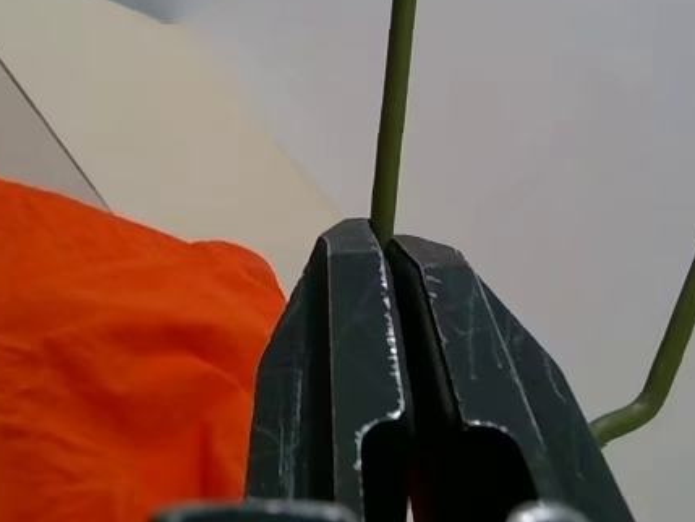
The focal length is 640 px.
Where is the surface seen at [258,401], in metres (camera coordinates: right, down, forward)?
(-0.009, 0.014, 0.064)

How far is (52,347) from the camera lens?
10.35 inches

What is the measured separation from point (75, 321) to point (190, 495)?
88 mm

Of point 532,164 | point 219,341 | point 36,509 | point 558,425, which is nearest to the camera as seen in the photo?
point 558,425

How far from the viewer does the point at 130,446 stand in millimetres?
257

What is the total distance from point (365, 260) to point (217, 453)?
8.71 inches

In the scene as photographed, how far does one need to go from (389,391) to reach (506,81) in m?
0.64

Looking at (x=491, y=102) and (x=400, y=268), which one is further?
(x=491, y=102)

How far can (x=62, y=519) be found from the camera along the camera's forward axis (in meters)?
0.22

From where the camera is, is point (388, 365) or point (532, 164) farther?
point (532, 164)

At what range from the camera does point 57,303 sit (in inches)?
11.01

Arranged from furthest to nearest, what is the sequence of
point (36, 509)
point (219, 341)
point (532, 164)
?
point (532, 164), point (219, 341), point (36, 509)

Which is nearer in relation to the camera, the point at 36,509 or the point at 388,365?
the point at 388,365

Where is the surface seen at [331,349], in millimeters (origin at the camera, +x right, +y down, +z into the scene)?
(-2, 9, 65)

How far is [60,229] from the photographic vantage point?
328 mm

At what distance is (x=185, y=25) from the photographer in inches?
31.35

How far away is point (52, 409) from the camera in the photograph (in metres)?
0.24

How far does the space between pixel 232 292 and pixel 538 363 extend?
12.21 inches

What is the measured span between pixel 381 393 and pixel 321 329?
0.01 m

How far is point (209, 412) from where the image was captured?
28.7 centimetres

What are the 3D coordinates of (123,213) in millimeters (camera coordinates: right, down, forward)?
(-147, -32, 415)

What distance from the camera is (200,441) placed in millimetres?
277

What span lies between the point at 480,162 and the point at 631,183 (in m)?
0.14
